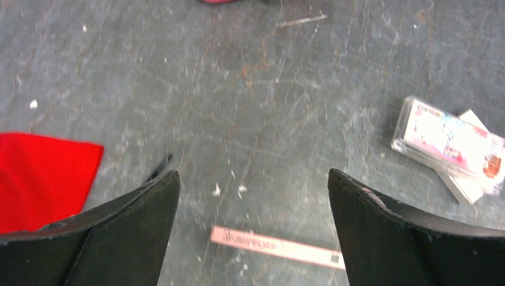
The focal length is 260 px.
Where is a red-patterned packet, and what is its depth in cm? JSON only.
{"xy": [453, 146], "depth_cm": 26.3}
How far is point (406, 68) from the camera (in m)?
0.32
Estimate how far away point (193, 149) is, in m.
0.26
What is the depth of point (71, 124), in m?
0.26
